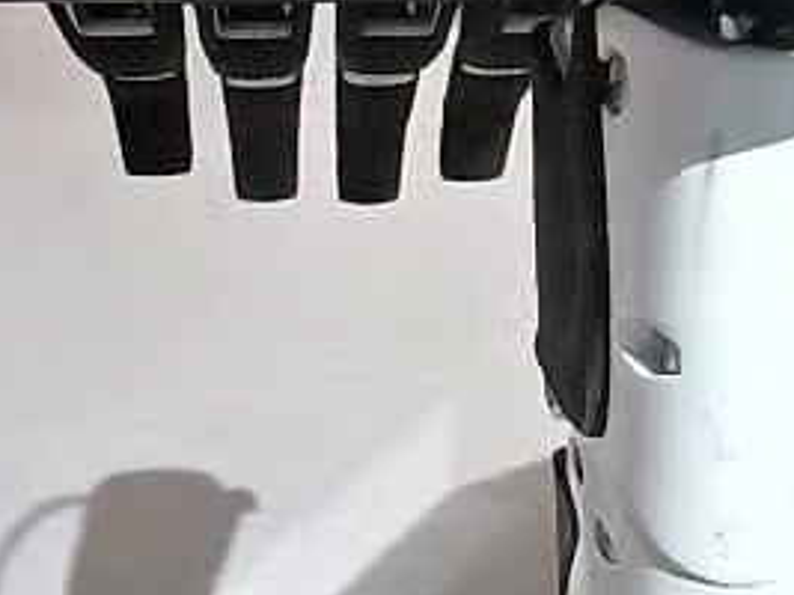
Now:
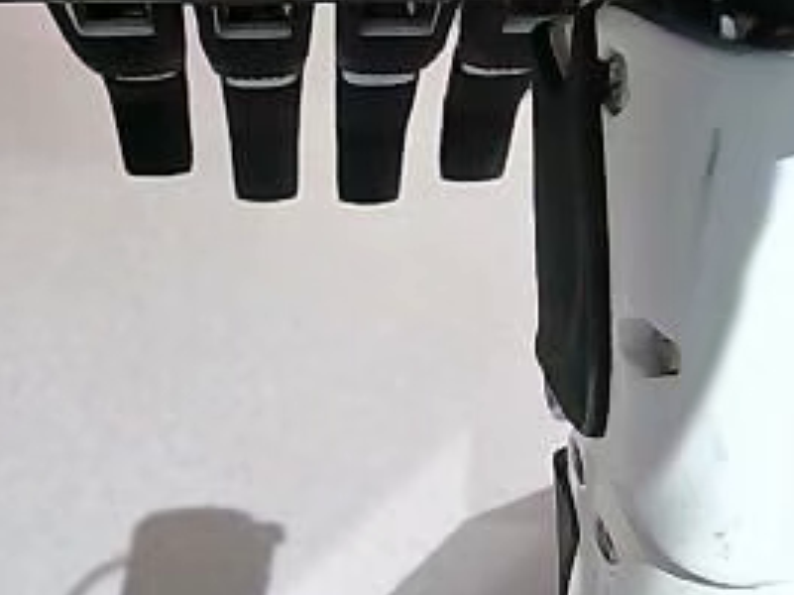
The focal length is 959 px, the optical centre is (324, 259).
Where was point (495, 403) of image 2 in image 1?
[480, 375]
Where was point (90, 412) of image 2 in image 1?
[62, 368]
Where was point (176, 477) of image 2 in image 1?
[152, 439]
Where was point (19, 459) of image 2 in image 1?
out of view
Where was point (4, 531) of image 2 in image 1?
out of view
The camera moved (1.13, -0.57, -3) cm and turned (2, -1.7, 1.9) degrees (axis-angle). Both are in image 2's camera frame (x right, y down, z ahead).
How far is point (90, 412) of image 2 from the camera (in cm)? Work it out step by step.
Match in image 1: (62, 368)
Lens distortion: small
With the camera's turn undone = (62, 368) rotated by (-2, 1.7, -1.9) degrees = (95, 409)
Parallax in x = 95 - 90 = 5 px, too small to triangulate
Estimated depth: about 67.0 cm
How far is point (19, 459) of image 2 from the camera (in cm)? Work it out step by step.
Match in image 1: out of view, so can't triangulate
Estimated depth: about 64.4 cm
